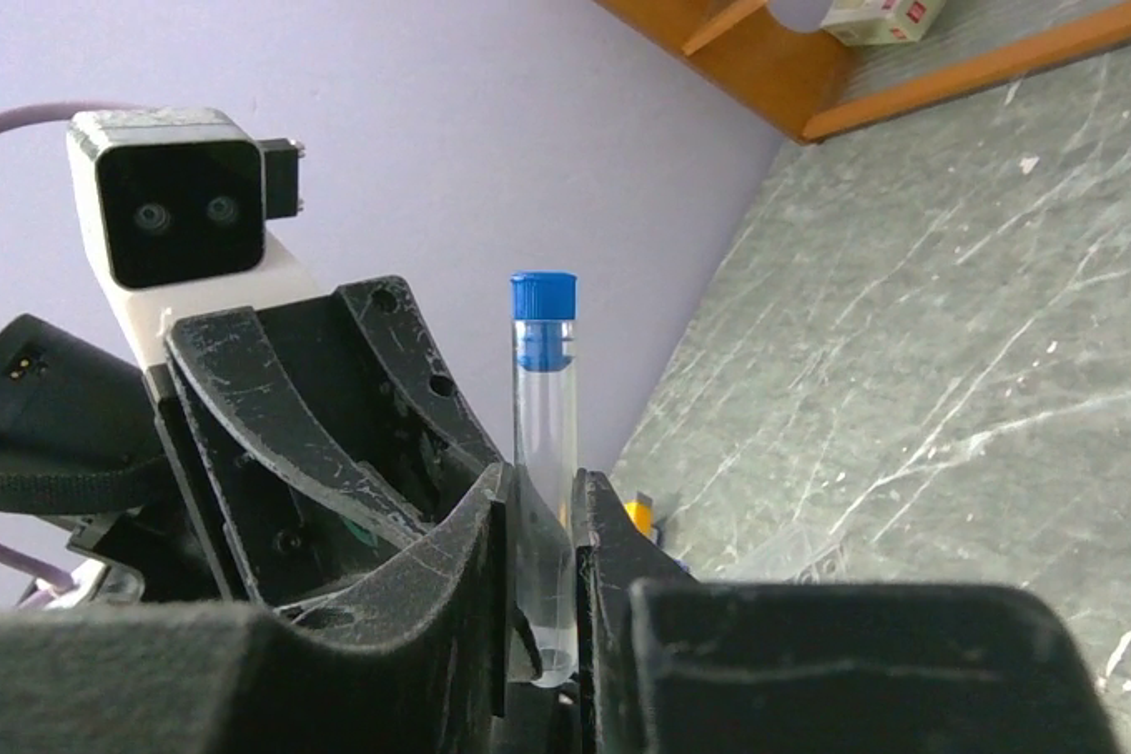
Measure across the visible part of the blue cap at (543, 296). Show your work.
True span ~ 1.2 cm
Edge pixels: (513, 296), (574, 296)
Span in the image = 574 - 513 = 61 px
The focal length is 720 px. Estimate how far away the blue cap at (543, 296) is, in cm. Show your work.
Depth = focal length * true span / span in the image = 720 * 1.2 / 61 = 14.2 cm
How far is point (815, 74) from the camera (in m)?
0.65
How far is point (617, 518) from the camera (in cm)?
11.2
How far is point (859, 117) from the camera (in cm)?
59.2
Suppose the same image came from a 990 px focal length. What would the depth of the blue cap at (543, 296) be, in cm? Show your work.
Depth = focal length * true span / span in the image = 990 * 1.2 / 61 = 19.5 cm
